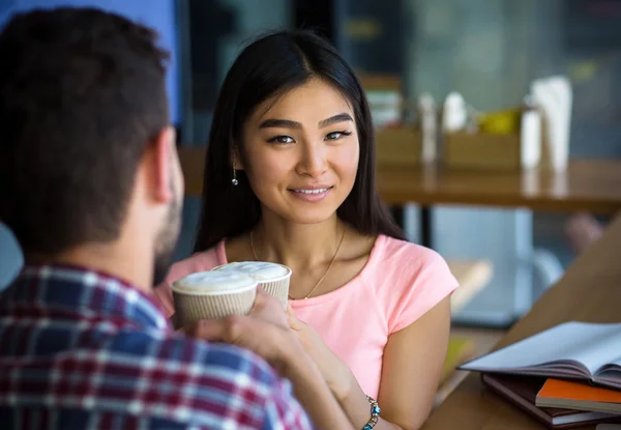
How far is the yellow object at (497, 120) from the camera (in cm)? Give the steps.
Opposite edges: (477, 125), (520, 117)
Actual span: about 10.3 cm
Apparent span = sqrt((520 - 477)^2 + (125 - 117)^2) = 44 px
Focal length: about 1540 px
Distance = focal length * actual span / apparent span = 1540 * 10.3 / 44 = 360.5 cm
